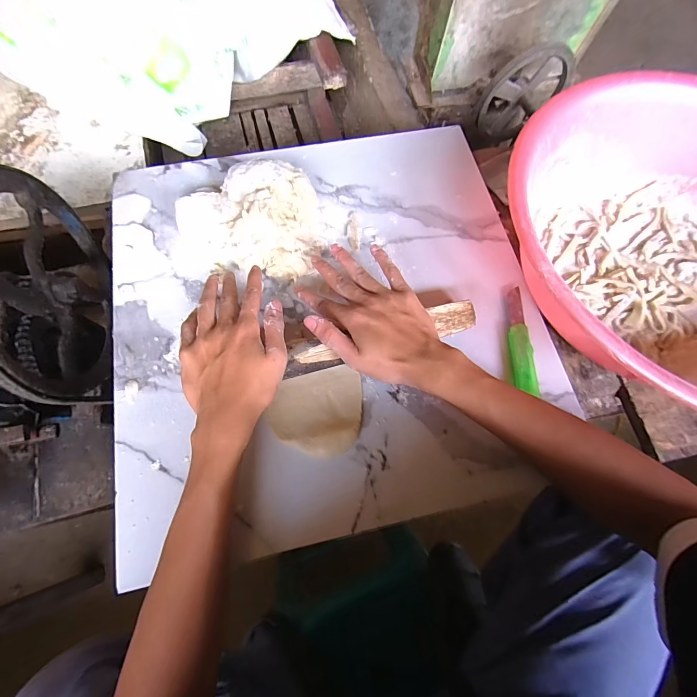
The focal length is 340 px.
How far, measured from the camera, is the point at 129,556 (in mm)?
321

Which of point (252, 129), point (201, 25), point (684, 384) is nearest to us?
point (684, 384)

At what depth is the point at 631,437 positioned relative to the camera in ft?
1.32

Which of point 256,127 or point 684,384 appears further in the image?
point 256,127

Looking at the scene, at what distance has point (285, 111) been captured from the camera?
1.02 m

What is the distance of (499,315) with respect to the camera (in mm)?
414

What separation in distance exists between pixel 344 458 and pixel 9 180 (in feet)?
1.48

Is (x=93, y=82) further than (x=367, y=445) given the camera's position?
Yes

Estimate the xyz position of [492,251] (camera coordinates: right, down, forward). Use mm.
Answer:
(186, -125, 442)

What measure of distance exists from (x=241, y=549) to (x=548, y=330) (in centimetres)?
41.2

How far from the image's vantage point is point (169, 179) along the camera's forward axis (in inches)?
18.17

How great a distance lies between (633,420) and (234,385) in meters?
0.45

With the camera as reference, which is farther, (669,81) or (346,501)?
(669,81)

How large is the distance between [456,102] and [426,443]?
0.81 meters

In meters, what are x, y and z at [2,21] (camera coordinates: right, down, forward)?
(-0.647, -0.612, 0.643)

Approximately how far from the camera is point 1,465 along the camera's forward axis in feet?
1.76

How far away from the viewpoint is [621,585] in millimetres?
332

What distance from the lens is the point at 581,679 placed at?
0.34 meters

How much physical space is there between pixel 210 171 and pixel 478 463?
0.50 meters

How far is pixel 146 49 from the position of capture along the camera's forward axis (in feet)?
2.28

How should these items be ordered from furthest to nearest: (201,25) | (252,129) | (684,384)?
(252,129) → (201,25) → (684,384)

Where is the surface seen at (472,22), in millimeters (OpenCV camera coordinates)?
(239, -630, 664)

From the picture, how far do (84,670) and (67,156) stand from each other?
892 mm
